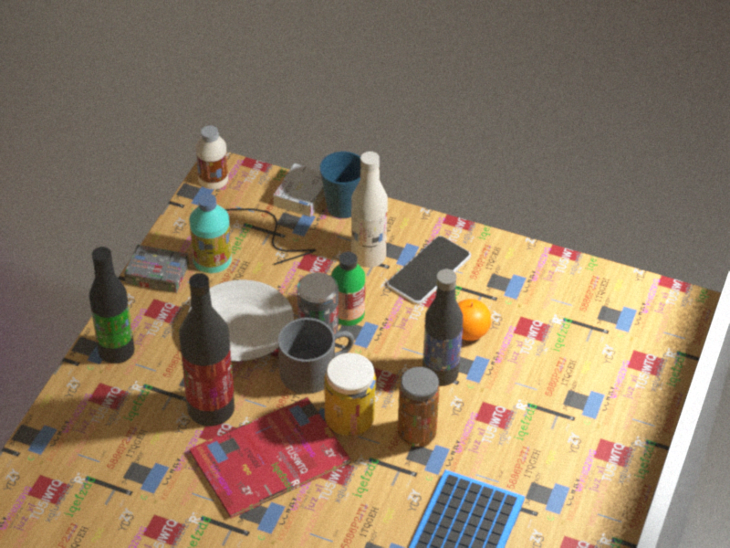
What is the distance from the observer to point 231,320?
276.6 cm

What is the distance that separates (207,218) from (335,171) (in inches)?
11.11

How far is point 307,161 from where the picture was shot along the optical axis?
156.88 inches

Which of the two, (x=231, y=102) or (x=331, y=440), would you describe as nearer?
(x=331, y=440)

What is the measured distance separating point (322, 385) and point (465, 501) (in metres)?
0.316

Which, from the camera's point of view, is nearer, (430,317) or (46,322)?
(430,317)

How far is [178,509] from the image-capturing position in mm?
2514

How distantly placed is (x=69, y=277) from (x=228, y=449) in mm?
1258

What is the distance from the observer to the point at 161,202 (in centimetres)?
388.6

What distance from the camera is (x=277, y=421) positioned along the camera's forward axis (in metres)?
2.617

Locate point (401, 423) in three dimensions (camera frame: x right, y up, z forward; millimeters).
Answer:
(57, -231, 2567)

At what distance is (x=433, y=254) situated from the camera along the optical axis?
112.85 inches

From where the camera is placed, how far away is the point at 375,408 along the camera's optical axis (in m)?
2.648

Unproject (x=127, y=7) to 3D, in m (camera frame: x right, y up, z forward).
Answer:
(-0.627, 0.702, 4.374)

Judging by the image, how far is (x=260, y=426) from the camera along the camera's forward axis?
102.76 inches

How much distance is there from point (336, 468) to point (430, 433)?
0.512 feet

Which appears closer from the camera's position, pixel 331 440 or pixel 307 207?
pixel 331 440
